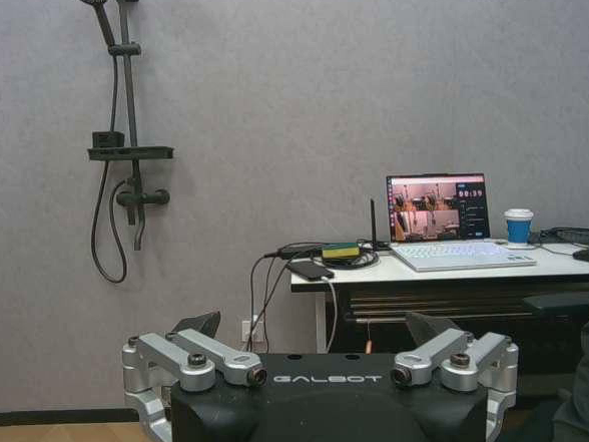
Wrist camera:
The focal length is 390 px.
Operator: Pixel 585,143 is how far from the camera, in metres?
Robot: 1.48 metres
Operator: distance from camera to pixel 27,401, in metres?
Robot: 1.63 metres
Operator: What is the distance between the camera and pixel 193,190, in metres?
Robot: 1.51 metres
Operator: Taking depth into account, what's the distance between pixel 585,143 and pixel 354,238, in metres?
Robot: 0.95 metres
